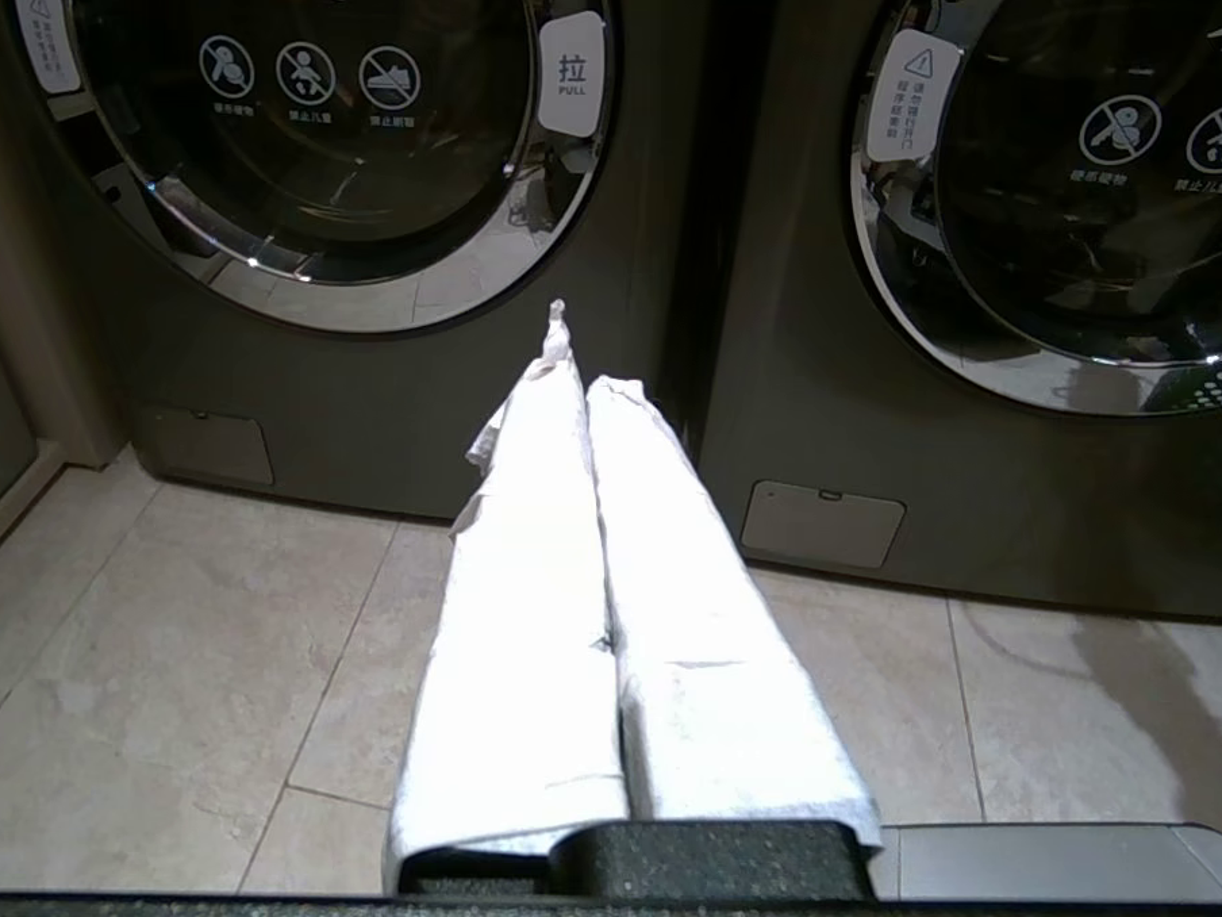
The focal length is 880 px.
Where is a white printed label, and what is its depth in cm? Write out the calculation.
Location: (913, 83)
Edges: (873, 88), (943, 109)
Apparent size = √((943 − 873)² + (109 − 88)²) = 73 px
Real size ≈ 5.7 cm
Depth = focal length × real size ÷ apparent size = 880 × 5.7 ÷ 73 = 68.7 cm
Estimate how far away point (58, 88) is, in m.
0.82
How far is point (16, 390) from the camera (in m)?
1.11
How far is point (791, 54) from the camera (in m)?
0.70
